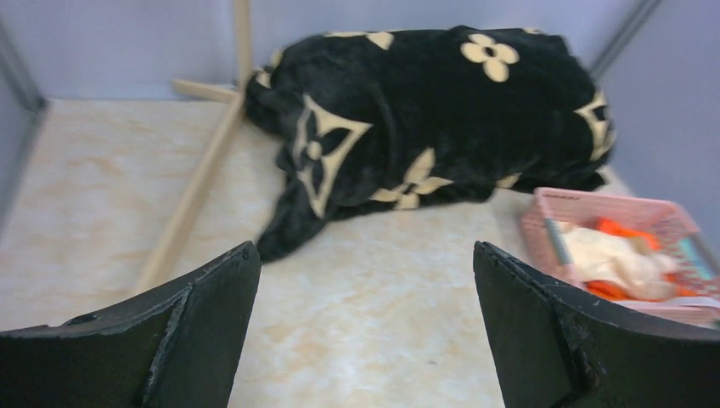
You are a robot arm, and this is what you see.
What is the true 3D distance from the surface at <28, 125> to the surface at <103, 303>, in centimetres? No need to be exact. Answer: 37
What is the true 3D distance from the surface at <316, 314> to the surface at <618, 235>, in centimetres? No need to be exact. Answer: 56
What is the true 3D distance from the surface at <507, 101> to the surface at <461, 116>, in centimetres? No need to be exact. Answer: 10
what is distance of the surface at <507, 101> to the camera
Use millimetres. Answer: 572
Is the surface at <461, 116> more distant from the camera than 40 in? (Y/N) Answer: N
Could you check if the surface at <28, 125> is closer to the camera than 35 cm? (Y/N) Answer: N
